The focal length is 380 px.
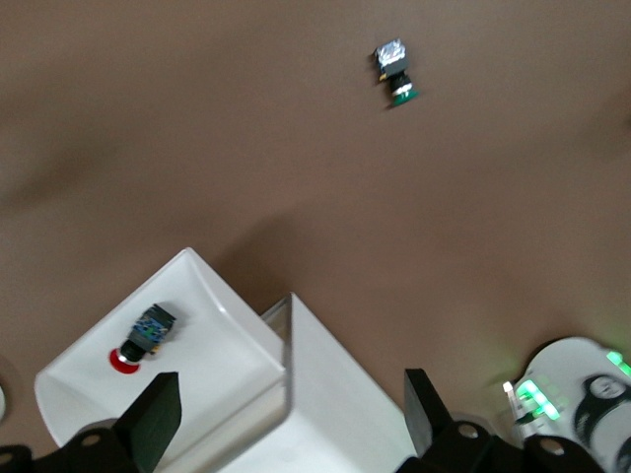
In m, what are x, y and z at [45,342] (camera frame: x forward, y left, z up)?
(0.625, 0.450, -0.173)

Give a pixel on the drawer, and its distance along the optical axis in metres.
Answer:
(228, 345), 0.462 metres

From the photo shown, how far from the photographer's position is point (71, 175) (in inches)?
21.64

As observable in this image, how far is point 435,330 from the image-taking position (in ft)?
2.139

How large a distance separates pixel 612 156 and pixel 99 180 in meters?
0.772

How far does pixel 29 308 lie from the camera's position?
1.989 ft

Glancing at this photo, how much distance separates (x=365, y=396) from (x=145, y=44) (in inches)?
22.77

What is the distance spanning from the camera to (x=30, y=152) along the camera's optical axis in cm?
53.8

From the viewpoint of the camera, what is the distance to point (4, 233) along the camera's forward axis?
56.9cm

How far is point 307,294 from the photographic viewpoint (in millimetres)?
620

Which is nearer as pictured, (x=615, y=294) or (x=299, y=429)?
(x=299, y=429)

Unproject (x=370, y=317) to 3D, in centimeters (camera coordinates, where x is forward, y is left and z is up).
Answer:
(63.8, -8.8, -13.3)

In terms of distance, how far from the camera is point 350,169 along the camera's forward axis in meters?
0.566

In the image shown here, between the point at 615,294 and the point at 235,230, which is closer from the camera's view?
the point at 235,230

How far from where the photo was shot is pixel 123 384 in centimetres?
47.2

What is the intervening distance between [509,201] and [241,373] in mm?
469

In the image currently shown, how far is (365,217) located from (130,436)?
50.0 cm

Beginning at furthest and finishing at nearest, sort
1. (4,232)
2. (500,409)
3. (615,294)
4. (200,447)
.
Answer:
(500,409), (615,294), (4,232), (200,447)

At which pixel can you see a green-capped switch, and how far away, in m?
(393, 69), 0.502 m
